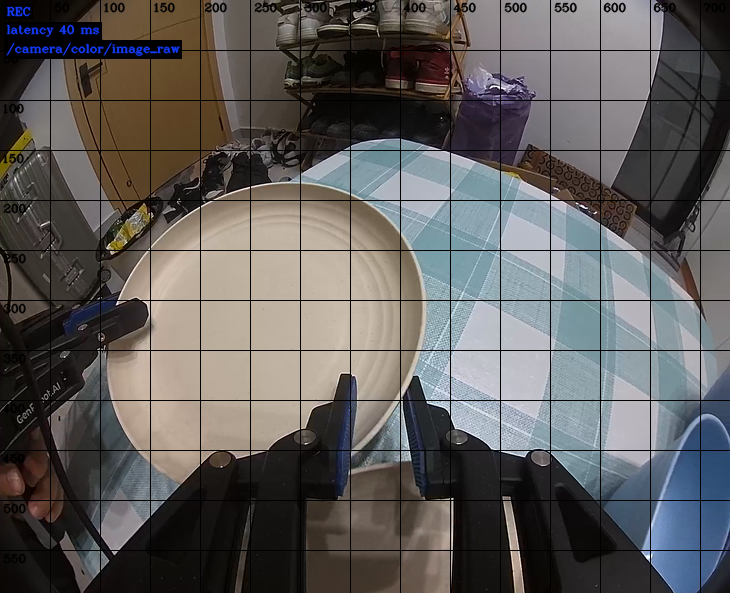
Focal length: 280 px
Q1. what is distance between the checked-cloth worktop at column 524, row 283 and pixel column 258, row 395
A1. About 9.0 in.

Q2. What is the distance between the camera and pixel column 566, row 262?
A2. About 9.8 in.

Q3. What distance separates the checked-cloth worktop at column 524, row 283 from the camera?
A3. About 9.0 in.

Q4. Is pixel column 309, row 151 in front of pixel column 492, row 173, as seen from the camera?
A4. Nope.

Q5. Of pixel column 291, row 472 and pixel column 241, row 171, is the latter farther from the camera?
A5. Yep.

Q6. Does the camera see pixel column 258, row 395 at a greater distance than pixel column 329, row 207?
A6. Nope.

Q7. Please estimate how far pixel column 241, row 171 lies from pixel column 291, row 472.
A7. About 52.7 in.

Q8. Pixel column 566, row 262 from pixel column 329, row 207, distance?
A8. About 9.7 in.

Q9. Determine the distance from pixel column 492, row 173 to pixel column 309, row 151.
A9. About 42.8 in.

